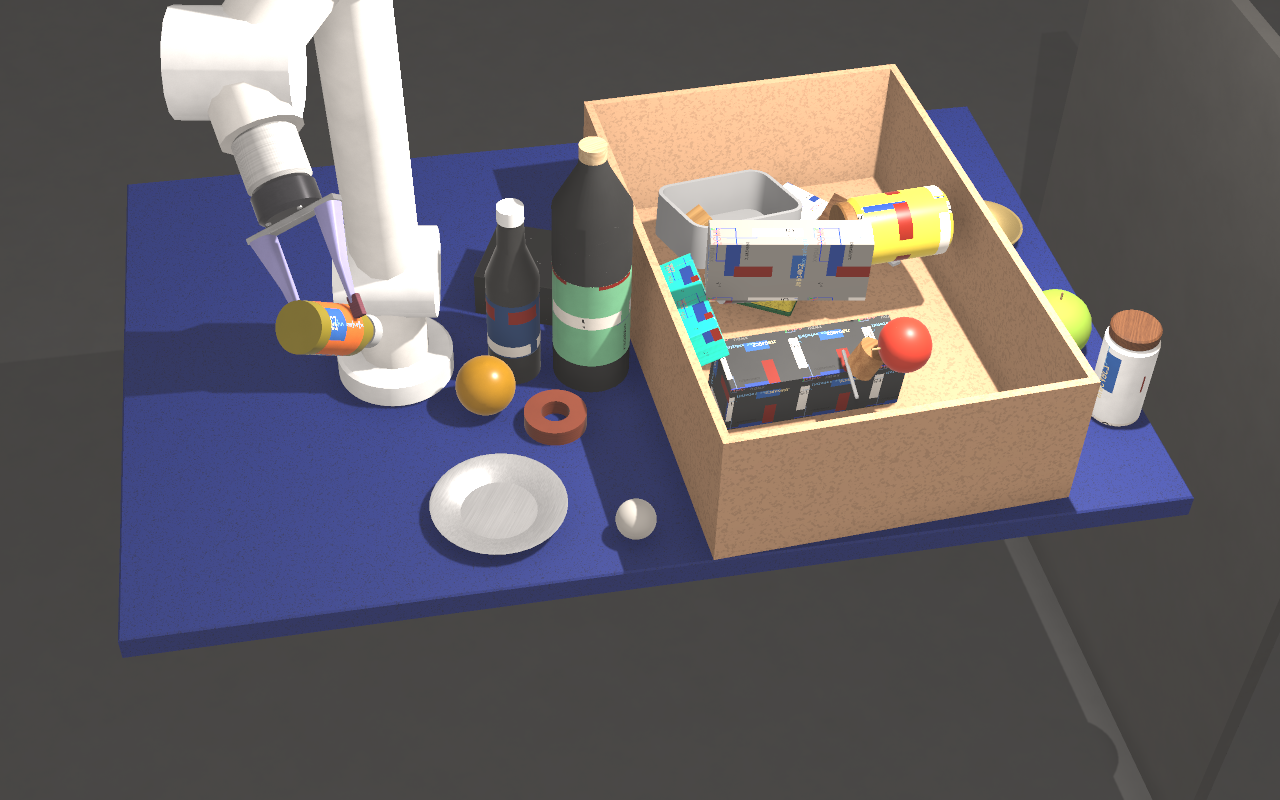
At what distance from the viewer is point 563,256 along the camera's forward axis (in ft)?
6.180

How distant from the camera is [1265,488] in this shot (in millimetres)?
2061

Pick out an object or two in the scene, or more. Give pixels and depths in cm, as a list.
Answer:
- bottle (325, 329): 145.8 cm
- ball (485, 385): 192.6 cm

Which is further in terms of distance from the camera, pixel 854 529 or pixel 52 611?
pixel 52 611

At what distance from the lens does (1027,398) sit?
1777 millimetres

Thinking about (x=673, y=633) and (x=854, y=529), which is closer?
(x=854, y=529)

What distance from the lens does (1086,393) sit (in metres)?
1.794

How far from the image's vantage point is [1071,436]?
183.6 centimetres

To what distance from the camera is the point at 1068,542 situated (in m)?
2.663

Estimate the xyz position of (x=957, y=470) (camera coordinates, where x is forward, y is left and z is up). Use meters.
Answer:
(1.827, -0.329, -0.073)

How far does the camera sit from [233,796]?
7.993 feet

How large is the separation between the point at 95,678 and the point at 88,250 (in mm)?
1018

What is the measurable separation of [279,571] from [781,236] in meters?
0.633

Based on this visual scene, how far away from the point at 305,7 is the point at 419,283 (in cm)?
42.5

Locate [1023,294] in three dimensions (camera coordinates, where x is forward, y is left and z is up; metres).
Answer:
(1.916, -0.418, 0.115)

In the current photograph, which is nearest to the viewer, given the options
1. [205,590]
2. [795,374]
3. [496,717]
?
[205,590]

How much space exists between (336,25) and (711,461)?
559mm

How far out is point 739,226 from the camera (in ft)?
6.216
